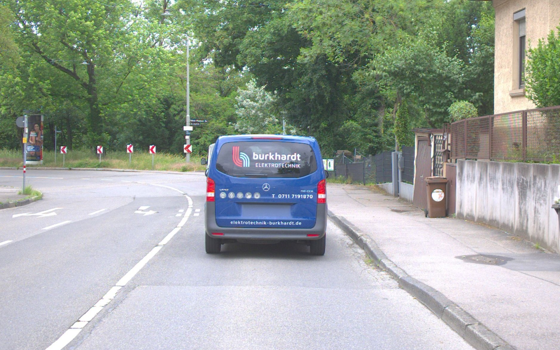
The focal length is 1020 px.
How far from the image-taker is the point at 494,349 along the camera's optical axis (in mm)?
7621

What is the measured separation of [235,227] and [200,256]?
39.6 inches

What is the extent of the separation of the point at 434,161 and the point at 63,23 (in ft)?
144

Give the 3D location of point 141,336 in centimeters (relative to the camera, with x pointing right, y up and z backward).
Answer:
(-118, -136, -866)

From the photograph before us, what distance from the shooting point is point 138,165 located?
67378mm

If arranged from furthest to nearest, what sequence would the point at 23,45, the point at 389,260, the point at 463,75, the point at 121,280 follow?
the point at 23,45, the point at 463,75, the point at 389,260, the point at 121,280

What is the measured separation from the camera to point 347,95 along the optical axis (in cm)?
4713

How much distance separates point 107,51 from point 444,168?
1781 inches

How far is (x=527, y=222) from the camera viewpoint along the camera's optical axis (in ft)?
55.7

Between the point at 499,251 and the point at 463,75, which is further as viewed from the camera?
the point at 463,75

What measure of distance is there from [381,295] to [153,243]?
22.0 ft

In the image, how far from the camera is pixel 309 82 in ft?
164

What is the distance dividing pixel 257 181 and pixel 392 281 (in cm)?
268

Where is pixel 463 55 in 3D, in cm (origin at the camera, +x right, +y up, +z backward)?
(521, 336, -2894)

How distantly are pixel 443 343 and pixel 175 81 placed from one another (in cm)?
6935

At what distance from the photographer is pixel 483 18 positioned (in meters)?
29.4

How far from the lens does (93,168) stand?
2691 inches

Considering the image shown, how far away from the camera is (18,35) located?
5802cm

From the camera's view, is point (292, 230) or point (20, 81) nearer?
point (292, 230)

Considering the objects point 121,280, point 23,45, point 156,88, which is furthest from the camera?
point 156,88

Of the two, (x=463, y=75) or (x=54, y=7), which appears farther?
(x=54, y=7)

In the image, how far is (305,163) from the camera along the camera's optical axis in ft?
48.9

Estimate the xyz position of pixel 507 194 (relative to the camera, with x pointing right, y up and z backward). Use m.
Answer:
(4.10, -0.35, -18.42)
